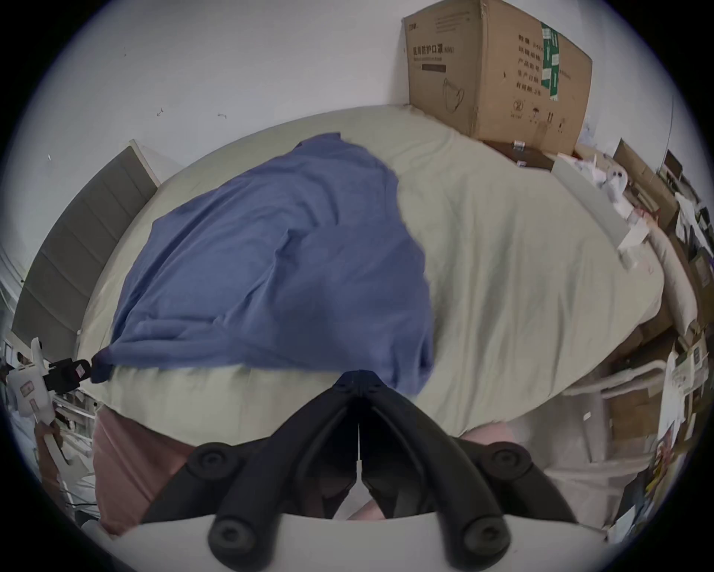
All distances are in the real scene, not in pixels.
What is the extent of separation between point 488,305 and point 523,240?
0.14 m

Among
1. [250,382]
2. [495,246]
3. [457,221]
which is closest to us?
[250,382]

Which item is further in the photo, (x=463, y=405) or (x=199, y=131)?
(x=199, y=131)

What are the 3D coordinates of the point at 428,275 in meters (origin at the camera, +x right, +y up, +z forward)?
(0.080, 0.013, 0.224)

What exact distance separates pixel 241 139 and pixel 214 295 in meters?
0.97

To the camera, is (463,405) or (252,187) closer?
(463,405)

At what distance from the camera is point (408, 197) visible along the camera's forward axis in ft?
0.99

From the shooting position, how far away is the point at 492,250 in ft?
0.76

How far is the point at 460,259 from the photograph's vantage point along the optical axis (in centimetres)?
22.9

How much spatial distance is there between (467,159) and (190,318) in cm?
58.3

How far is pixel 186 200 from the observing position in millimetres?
465

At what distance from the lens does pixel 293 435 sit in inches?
2.21

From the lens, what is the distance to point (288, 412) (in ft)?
0.55

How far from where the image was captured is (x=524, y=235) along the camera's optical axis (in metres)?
0.24

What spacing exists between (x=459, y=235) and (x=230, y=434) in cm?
35.3

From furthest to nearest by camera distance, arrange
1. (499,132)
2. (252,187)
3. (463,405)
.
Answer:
(499,132) → (252,187) → (463,405)

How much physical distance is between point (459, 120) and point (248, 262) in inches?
27.70

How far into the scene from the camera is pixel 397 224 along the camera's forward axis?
0.27 m

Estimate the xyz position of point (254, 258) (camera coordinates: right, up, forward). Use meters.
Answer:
(-0.133, 0.037, 0.253)

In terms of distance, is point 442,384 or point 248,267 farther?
point 248,267

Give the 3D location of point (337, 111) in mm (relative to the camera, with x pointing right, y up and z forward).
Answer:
(-91, 810, 756)

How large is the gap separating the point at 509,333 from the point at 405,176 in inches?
11.83

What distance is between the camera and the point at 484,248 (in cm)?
23.3
